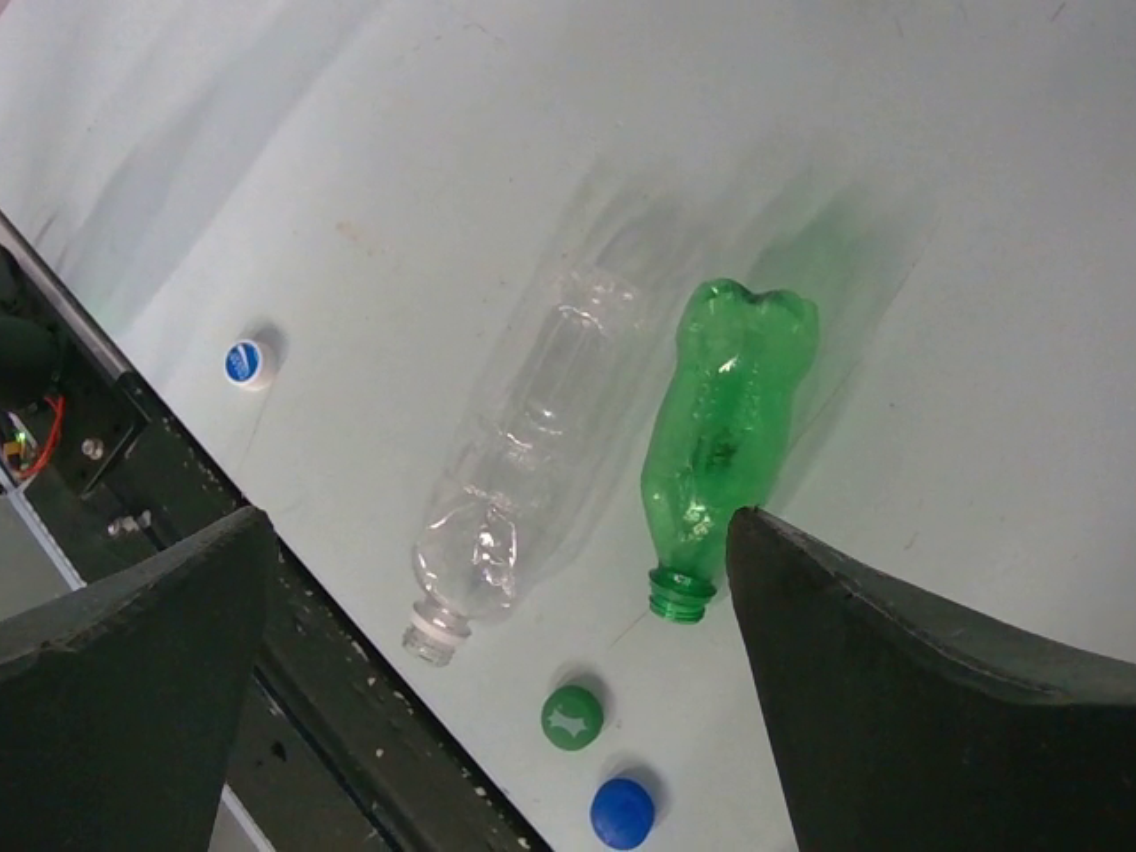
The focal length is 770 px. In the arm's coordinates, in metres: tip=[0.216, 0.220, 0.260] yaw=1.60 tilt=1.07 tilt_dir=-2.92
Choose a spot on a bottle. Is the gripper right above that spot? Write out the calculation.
Bottle: pixel (748, 336)
Spot straight below the gripper: (666, 530)
Offset right in the picture: about 0.041 m
Offset up in the picture: about 0.081 m
Picture right, in the arm's axes = (cos(yaw), sin(yaw)) = (cos(1.60), sin(1.60)) = (-0.029, 1.000)
Picture up, in the arm's axes = (-sin(yaw), cos(yaw)) = (-1.000, -0.029)
Move = offset right * picture right + offset up * picture up = 0.041 * (-0.029, 1.000) + 0.081 * (-1.000, -0.029) = (-0.082, 0.039) m
New position = tip + move = (0.216, 0.220) + (-0.082, 0.039) = (0.134, 0.259) m
Distance to move = sqrt((-0.082)^2 + 0.039^2) = 0.091 m
Lined up (within 0.02 m)? 0.091 >= 0.02, so no
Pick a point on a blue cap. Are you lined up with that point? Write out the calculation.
Blue cap: pixel (623, 812)
Spot straight below the gripper: (666, 530)
Offset right in the picture: about -0.031 m
Offset up in the picture: about -0.134 m
Picture right, in the arm's axes = (cos(yaw), sin(yaw)) = (cos(1.60), sin(1.60)) = (-0.029, 1.000)
Picture up, in the arm's axes = (-sin(yaw), cos(yaw)) = (-1.000, -0.029)
Move = offset right * picture right + offset up * picture up = -0.031 * (-0.029, 1.000) + (-0.134) * (-1.000, -0.029) = (0.135, -0.027) m
New position = tip + move = (0.216, 0.220) + (0.135, -0.027) = (0.351, 0.193) m
Distance to move = sqrt(0.135^2 + (-0.027)^2) = 0.138 m
Lined up (within 0.02 m)? 0.138 >= 0.02, so no
